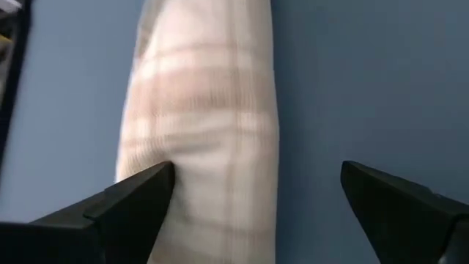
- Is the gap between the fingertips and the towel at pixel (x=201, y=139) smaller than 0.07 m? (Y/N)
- Y
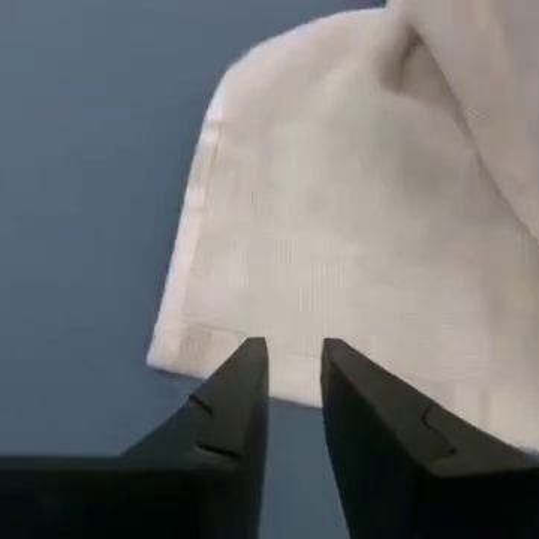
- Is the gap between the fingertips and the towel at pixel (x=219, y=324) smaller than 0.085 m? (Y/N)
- Y
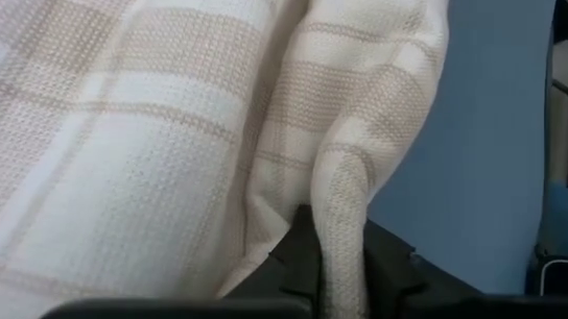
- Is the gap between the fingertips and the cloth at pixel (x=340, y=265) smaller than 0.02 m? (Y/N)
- N
